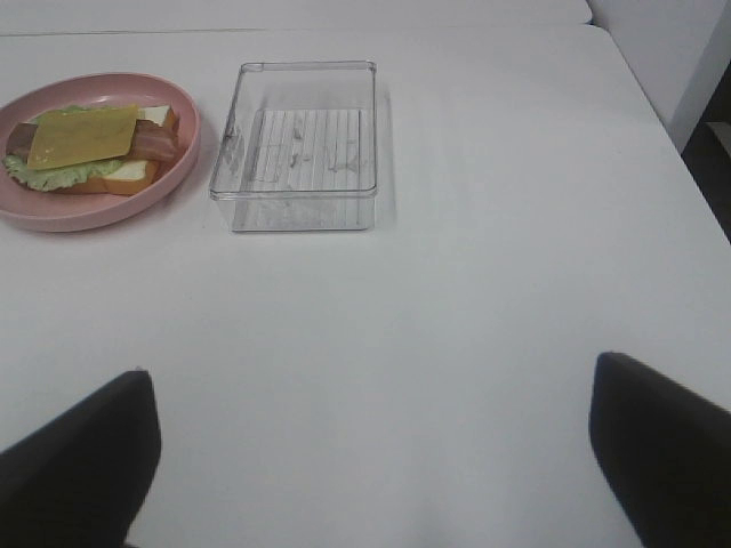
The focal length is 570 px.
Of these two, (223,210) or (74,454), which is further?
(223,210)

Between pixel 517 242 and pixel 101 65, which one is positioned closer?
pixel 517 242

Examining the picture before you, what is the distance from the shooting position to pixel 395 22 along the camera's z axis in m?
0.694

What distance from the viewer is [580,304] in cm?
42.2

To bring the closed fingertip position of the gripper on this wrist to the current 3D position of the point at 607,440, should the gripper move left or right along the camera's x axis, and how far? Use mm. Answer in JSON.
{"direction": "right", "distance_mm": 48}

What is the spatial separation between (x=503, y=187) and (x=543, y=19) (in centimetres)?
30.3

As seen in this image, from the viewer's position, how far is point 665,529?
0.316ft

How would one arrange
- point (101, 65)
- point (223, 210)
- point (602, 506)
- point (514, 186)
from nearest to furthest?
1. point (602, 506)
2. point (223, 210)
3. point (514, 186)
4. point (101, 65)

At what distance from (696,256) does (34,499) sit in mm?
480

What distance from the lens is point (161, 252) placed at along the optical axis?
18.28 inches

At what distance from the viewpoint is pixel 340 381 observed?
38.5 centimetres

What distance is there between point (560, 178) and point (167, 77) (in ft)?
1.392

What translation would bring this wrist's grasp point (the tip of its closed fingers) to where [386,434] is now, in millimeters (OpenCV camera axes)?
(13, 83, 240)

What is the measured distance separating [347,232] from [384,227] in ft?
0.101

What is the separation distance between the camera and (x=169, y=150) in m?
0.511

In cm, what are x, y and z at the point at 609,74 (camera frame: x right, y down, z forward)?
(26.0, -19.0, 61.4)

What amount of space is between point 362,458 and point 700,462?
28.6 cm

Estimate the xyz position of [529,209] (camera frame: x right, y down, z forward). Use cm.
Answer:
(14.0, -3.7, 48.7)

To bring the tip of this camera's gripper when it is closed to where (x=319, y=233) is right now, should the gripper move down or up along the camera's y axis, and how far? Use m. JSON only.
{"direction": "up", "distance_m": 0.048}

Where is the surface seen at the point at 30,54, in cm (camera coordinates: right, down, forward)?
(-38.3, -22.7, 65.9)

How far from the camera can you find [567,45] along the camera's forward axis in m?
0.652

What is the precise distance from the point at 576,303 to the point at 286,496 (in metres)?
0.244

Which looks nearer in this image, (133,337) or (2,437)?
(2,437)

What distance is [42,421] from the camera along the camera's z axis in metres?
0.371

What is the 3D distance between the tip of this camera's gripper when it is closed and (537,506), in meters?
0.259

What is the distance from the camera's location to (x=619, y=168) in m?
0.518

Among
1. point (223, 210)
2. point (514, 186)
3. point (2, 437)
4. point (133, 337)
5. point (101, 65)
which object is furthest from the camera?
point (101, 65)
